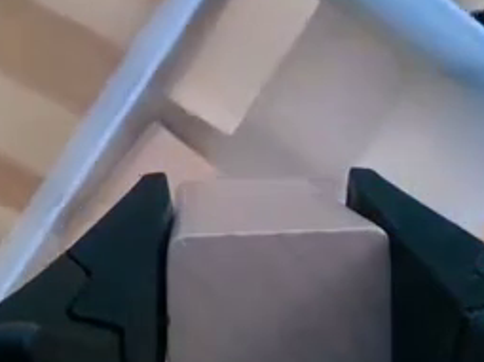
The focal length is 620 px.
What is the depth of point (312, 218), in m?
0.084
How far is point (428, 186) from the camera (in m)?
0.274
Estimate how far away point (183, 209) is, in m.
0.095
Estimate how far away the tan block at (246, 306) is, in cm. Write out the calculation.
Actual size: about 2.9 cm
Edge pixels: (167, 306), (390, 306)
Size in pixels = 390 - 167 = 223 px
Distance from the camera = focal length * actual size / size in pixels = 620 * 2.9 / 223 = 8.1 cm
